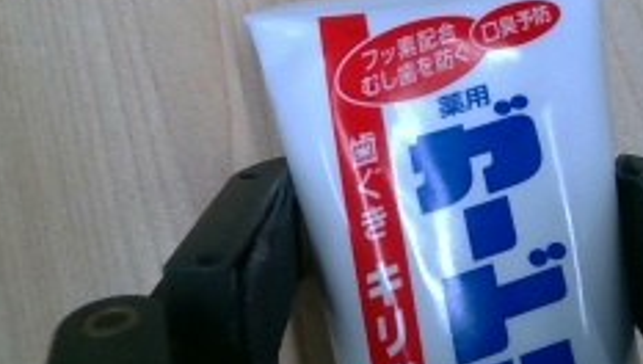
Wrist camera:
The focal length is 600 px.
What is the distance between the camera and the tube located at (x=473, y=103)?
roughly 8.9 cm

What distance is the point at (x=627, y=260) from the camera at?
roughly 8.1 cm

Which one is closer up, the point at (x=227, y=354) or the point at (x=390, y=351)?
the point at (x=227, y=354)

distance camera the point at (x=536, y=95)
roughly 8.8 cm

Find the depth of the point at (x=558, y=290).
roughly 8.5 cm

Less than 7 cm between the lens and the point at (x=589, y=1)?
no

What is the depth value of the point at (x=327, y=197)?
roughly 8.4 cm

